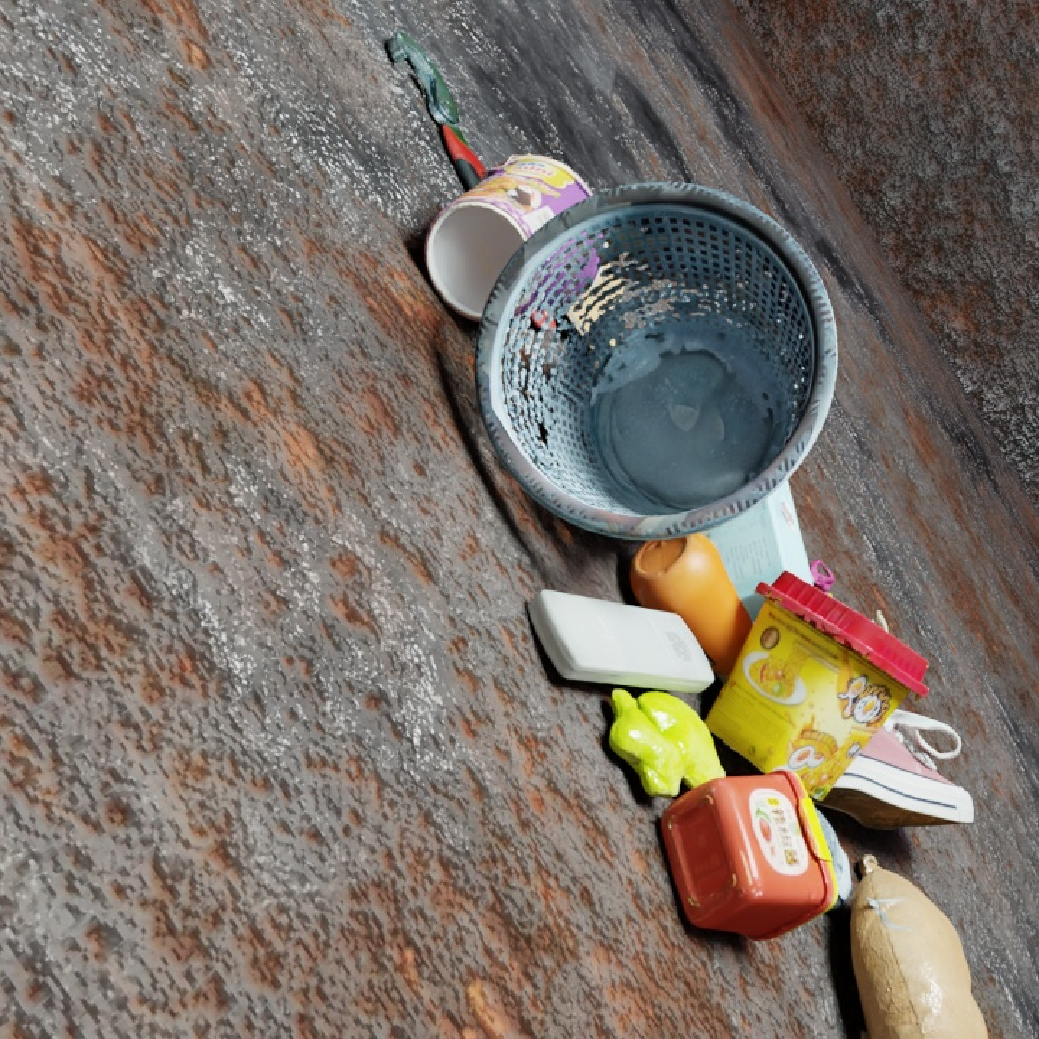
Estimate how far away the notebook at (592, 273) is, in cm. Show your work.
Endpoints: (567, 167), (552, 331)
Actual span ≈ 13.9 cm
Span in the image = √((567 - 552)² + (331 - 167)²) = 165 px
Focal length ≈ 1320 px
Distance from the camera = focal length · actual span / span in the image = 1320 · 13.9 / 165 = 111.2 cm
